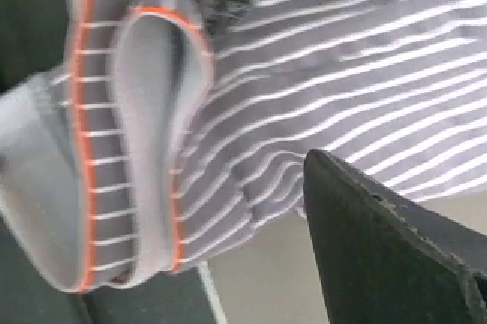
How far in front of the tool tip does the grey pinstriped underwear sit along the gripper's axis, ignoring sideways offset (mm)? Answer in a sentence.
The gripper's remaining advance to be level with the grey pinstriped underwear is 52 mm.
For alignment with the grey pinstriped underwear, is a left correction of the hand required?
no
